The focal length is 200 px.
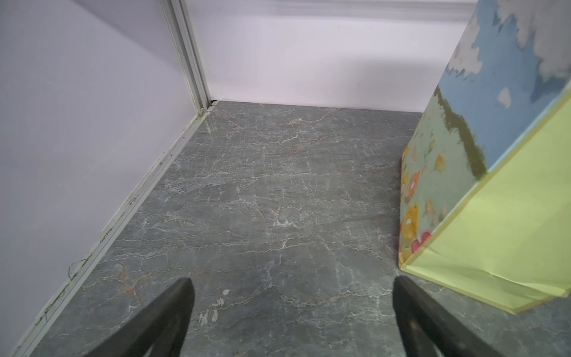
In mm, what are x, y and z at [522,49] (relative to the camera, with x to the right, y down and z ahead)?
(151, -76, 129)

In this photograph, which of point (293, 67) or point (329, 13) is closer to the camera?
point (329, 13)

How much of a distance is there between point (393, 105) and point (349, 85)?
118 millimetres

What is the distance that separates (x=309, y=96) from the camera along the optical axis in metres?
0.511

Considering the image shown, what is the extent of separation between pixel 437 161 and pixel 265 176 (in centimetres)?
23.1

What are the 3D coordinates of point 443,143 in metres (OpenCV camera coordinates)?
(0.155, -0.030, 0.202)

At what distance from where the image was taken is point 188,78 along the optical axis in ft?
1.582

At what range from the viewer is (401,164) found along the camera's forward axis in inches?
13.93

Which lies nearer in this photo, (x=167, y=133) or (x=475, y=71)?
(x=475, y=71)

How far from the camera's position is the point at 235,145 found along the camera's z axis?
1.282 feet

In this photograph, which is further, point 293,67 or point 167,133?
point 293,67

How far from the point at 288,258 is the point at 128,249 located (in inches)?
7.98

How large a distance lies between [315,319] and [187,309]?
152 millimetres

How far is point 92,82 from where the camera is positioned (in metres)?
0.288

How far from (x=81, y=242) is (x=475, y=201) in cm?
46.0

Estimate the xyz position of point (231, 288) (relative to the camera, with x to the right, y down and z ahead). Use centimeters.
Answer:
(-6.4, 11.6, 22.1)

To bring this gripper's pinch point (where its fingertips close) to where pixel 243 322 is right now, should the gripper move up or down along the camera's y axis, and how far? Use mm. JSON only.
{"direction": "down", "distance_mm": 87}

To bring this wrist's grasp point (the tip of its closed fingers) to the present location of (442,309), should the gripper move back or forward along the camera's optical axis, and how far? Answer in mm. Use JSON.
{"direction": "back", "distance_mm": 28}

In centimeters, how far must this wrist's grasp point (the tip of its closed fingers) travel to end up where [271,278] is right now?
14.7

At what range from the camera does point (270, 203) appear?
0.299 metres

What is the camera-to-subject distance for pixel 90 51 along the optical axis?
0.925ft

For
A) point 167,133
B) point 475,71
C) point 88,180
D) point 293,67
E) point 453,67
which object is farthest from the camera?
point 293,67

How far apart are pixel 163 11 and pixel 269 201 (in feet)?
1.381

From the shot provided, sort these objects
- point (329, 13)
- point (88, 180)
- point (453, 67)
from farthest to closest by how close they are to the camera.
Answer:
1. point (329, 13)
2. point (88, 180)
3. point (453, 67)

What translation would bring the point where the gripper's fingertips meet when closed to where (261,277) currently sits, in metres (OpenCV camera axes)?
(-0.030, 0.058, 0.135)

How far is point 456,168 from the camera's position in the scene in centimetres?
16.4

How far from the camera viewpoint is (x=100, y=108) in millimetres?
301
